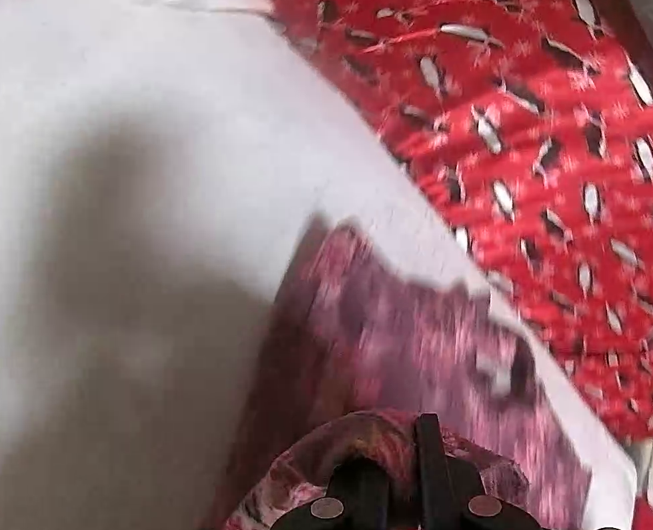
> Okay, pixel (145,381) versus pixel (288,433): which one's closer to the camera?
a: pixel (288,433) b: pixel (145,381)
b: pixel (145,381)
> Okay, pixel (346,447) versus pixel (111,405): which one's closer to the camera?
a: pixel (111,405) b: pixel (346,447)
b: pixel (346,447)
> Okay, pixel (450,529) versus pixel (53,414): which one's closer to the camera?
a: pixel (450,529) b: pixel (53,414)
a: pixel (450,529)
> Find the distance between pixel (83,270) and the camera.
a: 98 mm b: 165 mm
b: 165 mm
